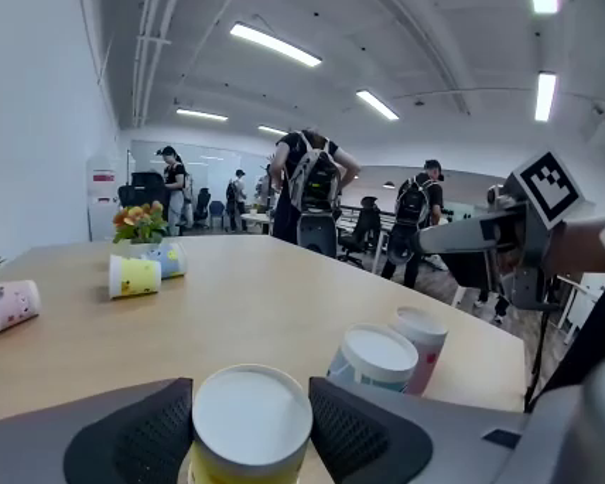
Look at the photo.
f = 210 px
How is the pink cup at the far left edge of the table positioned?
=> Lying on its side
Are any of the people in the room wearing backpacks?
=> Yes, people in the background have backpacks on.
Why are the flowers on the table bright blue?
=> The flowers aren't blue; they are orange.
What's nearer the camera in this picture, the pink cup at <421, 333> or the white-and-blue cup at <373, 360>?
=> the white-and-blue cup
